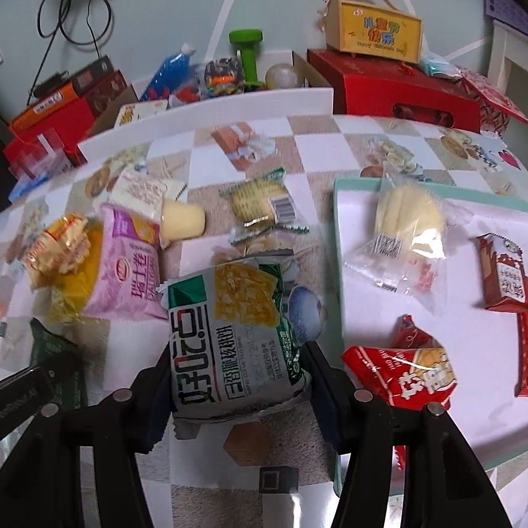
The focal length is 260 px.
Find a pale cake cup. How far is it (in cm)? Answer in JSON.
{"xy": [180, 220], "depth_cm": 20.4}
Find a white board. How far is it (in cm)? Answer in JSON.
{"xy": [201, 119], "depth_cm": 31.7}
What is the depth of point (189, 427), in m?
0.089
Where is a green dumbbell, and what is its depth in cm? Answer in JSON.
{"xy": [248, 56], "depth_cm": 41.7}
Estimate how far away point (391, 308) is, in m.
0.163
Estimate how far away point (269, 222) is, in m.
0.201
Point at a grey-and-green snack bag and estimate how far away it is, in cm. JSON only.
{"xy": [231, 330], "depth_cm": 9.9}
